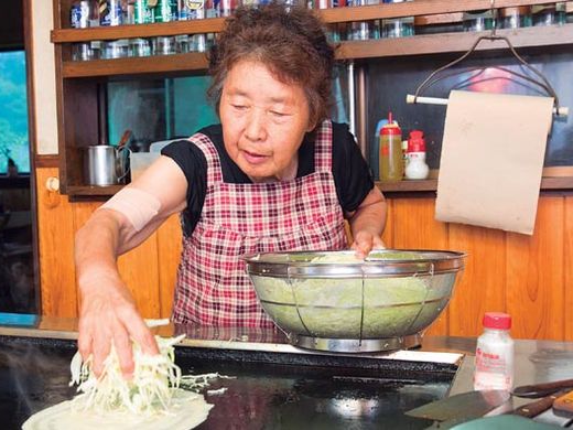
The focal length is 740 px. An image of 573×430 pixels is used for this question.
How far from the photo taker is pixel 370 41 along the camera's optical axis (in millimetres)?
2730

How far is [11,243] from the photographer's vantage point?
6.35m

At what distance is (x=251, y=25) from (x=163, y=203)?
45cm

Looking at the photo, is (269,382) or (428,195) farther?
(428,195)

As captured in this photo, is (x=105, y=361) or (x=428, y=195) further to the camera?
(x=428, y=195)

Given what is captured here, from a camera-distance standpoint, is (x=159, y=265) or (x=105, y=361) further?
(x=159, y=265)

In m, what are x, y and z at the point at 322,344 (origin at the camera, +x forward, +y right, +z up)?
(1.39, 0.07, -0.24)

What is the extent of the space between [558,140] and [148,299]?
5.90 feet

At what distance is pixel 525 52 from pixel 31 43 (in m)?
2.11

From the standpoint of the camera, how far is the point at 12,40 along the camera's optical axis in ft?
24.5

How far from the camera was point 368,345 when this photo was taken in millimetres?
1383

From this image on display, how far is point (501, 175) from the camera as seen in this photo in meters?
2.57

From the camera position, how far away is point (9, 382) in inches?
55.2

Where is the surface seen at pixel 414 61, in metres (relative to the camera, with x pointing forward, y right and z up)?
(3.01, 0.52, 0.62)

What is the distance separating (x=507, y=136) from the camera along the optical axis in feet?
8.36

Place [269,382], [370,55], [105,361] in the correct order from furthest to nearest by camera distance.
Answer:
[370,55]
[269,382]
[105,361]

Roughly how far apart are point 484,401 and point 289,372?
418mm

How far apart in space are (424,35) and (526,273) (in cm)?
94

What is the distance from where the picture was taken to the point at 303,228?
188cm

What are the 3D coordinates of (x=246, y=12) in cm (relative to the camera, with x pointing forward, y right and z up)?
(176, -10, 48)

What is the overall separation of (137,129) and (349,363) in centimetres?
229

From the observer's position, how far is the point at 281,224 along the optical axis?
6.13ft

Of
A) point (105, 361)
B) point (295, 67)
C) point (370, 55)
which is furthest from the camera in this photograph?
point (370, 55)
